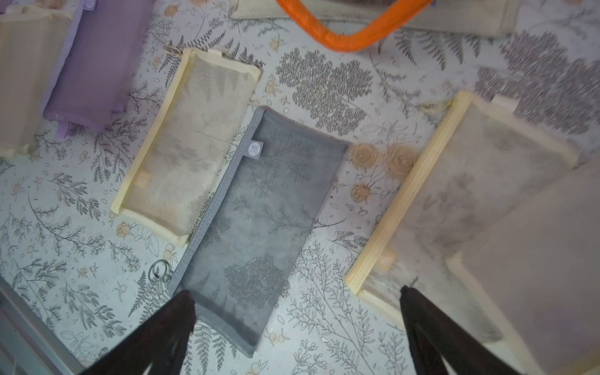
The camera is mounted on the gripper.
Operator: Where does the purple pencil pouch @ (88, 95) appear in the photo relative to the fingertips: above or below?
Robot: above
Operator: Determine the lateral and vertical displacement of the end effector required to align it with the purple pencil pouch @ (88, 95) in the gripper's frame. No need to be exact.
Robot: 30 centimeters left, then 6 centimeters up
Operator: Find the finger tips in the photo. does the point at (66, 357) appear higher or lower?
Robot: lower
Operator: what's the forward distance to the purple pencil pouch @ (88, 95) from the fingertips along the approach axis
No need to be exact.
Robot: roughly 25 centimeters
